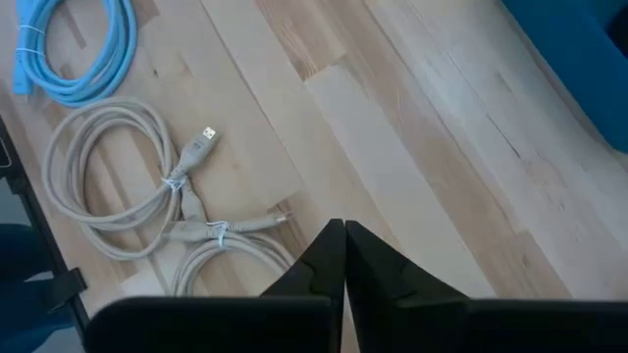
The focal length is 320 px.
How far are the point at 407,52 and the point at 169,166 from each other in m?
0.235

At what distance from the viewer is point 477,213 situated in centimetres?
24.5

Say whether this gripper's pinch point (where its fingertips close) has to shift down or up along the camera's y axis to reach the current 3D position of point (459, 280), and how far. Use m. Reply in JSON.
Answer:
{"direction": "down", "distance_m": 0.061}

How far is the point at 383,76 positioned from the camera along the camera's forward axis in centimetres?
26.4

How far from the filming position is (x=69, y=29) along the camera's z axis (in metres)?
0.345

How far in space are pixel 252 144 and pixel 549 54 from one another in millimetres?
240

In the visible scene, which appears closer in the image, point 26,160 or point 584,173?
point 584,173

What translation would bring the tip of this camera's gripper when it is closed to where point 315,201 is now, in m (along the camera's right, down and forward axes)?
(-0.011, 0.001, 0.167)

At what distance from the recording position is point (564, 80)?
227 mm

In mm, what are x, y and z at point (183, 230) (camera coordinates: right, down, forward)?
(-120, 47, 289)

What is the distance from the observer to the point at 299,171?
0.917ft

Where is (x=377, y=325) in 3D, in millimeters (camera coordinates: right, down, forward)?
(13, 32, 69)

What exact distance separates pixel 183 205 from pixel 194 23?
0.176m

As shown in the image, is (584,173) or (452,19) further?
(452,19)

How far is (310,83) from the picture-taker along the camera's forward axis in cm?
27.8

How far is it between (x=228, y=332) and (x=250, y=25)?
0.306 m

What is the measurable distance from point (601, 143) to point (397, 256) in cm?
24.0

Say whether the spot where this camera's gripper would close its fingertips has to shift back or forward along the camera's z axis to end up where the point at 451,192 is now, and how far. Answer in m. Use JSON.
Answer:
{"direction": "forward", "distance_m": 0.140}

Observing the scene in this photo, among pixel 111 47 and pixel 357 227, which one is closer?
pixel 357 227

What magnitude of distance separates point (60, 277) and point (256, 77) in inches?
11.69

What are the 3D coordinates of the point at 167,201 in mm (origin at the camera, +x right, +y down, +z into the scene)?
(-142, 21, 304)

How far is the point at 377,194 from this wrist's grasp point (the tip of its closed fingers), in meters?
0.159

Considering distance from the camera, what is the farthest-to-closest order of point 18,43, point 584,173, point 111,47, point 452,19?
point 18,43, point 111,47, point 452,19, point 584,173

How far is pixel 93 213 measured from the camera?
33.4cm

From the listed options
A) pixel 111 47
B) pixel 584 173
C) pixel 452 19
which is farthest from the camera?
pixel 111 47

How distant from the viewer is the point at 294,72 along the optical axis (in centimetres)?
28.2

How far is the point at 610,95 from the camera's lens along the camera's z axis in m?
0.190
